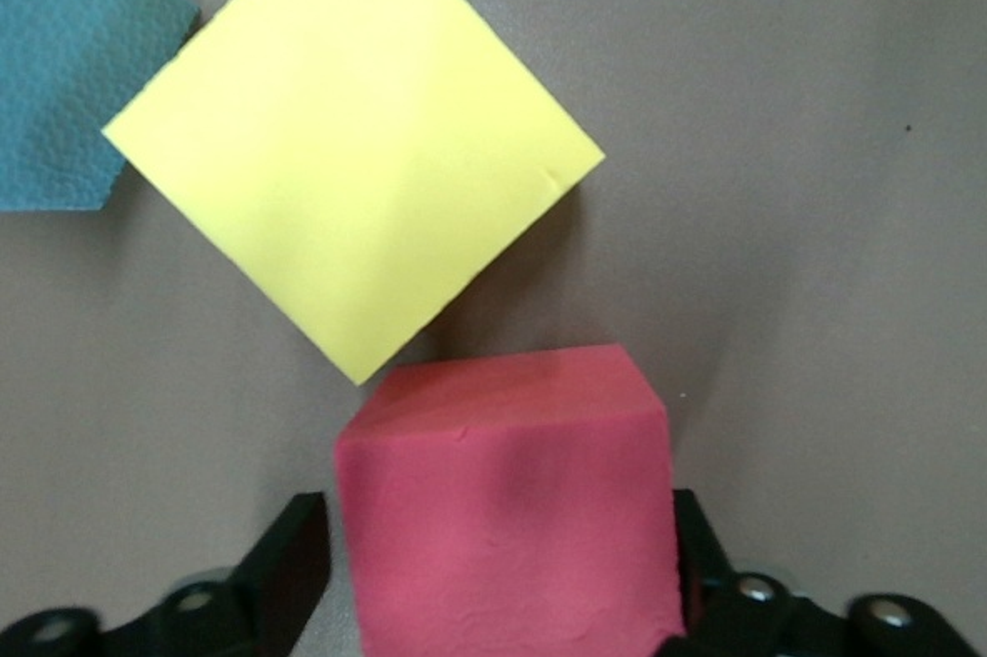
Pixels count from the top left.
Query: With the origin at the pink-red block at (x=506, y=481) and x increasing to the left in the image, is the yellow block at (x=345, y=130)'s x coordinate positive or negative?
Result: positive
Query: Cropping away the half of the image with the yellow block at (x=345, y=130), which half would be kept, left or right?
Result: right
